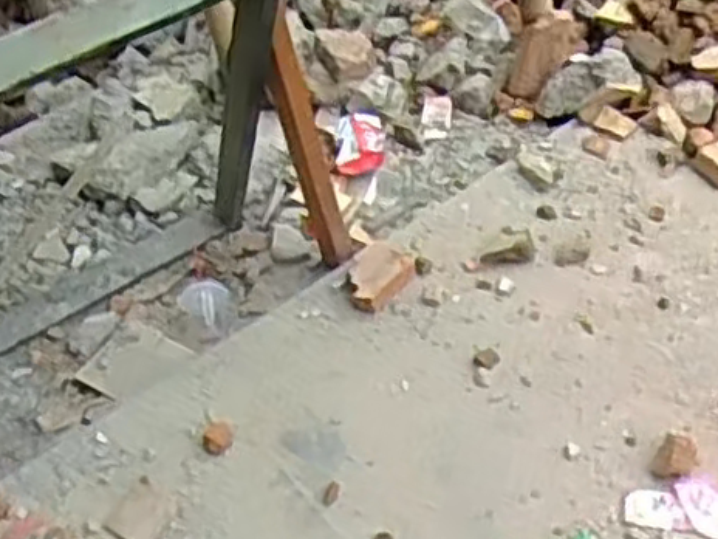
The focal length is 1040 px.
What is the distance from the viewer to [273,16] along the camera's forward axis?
4.941ft

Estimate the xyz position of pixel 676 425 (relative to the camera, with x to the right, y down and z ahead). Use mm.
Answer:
(507, 248, 1651)

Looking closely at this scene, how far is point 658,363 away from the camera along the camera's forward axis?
68.37 inches

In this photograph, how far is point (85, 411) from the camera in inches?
73.72

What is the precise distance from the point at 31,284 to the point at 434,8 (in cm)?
107.0

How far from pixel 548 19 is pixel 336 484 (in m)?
1.066

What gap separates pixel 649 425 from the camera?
1.656 m

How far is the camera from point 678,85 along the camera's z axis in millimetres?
2149

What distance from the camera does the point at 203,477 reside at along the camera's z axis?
1629 mm

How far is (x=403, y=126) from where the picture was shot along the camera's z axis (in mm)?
2220

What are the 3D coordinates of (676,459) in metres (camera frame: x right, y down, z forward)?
(0.493, 0.294, 1.604)

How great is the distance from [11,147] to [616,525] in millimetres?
1590

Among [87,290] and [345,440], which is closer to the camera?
[345,440]

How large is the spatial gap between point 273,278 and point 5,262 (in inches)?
21.71

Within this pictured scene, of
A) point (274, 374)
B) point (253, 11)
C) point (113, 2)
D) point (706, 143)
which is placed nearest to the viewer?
point (113, 2)

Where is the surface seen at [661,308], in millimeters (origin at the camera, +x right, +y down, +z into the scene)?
(528, 69, 1806)

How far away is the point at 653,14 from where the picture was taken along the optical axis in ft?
7.318

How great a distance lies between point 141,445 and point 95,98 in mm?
985

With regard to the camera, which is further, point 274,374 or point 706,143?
point 706,143

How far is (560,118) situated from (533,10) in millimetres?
233

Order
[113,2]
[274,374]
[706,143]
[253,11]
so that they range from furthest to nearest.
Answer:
[706,143], [274,374], [253,11], [113,2]

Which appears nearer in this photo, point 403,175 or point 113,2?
point 113,2

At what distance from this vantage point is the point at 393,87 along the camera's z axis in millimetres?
2273
